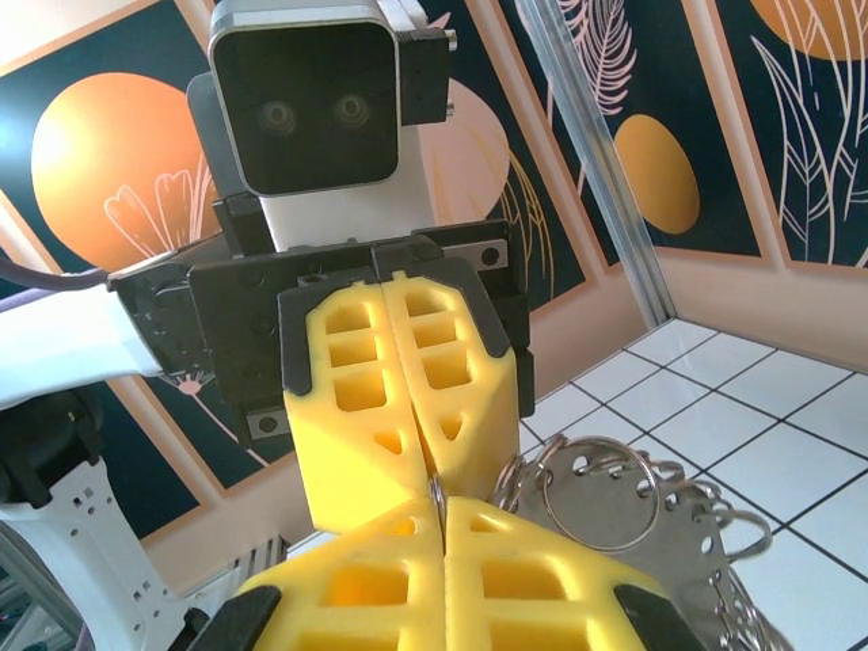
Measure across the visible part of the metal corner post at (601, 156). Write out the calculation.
Physical size ~ 4.9 cm
Edge pixels: (583, 164), (614, 151)
Size in pixels = sqrt((614 - 583)**2 + (164 - 151)**2) = 34 px
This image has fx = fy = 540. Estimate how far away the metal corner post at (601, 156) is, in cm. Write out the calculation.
Distance from the camera = focal length * physical size / size in pixels = 540 * 4.9 / 34 = 77.8 cm
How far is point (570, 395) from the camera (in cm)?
79.7
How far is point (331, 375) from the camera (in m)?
0.11
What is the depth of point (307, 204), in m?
0.15
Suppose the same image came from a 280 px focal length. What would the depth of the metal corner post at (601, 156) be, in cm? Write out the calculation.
Distance from the camera = focal length * physical size / size in pixels = 280 * 4.9 / 34 = 40.4 cm
